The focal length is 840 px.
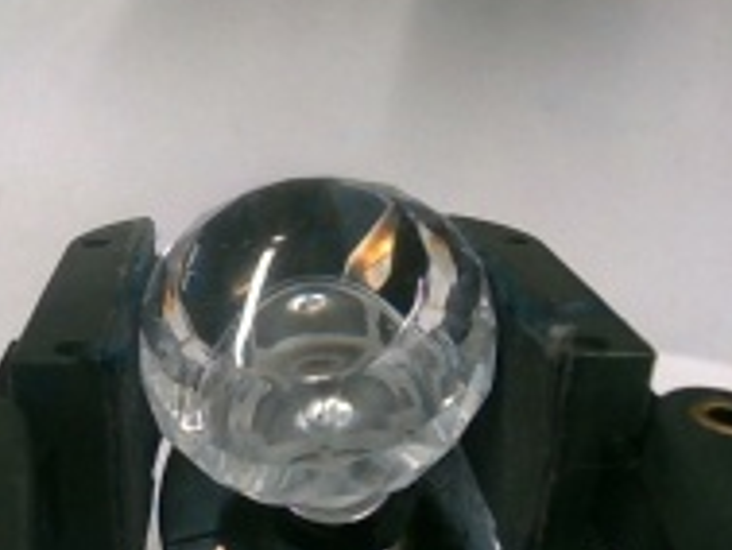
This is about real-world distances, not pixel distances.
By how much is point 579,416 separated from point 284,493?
1.16 inches

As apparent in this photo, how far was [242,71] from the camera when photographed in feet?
0.74

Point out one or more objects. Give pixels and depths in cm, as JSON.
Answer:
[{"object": "stamp", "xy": [319, 389], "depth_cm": 8.1}]

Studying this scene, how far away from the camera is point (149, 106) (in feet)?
0.72

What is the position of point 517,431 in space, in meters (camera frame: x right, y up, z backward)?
(0.016, -0.017, -0.091)

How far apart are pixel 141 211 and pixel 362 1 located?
9.0 centimetres

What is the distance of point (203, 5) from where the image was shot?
24.1 centimetres

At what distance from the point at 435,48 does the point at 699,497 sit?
0.18 meters

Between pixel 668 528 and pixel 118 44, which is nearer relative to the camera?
pixel 668 528

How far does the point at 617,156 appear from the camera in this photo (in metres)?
0.21

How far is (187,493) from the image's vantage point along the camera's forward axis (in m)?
0.10

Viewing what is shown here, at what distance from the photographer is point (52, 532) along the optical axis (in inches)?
3.03

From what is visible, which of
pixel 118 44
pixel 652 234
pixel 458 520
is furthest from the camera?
pixel 118 44

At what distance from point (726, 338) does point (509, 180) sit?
0.191 feet

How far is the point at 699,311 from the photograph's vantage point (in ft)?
0.61

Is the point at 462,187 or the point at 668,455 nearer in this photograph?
the point at 668,455

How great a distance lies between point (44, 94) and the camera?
222 millimetres

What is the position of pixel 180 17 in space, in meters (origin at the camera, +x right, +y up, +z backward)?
(-0.053, 0.072, -0.238)
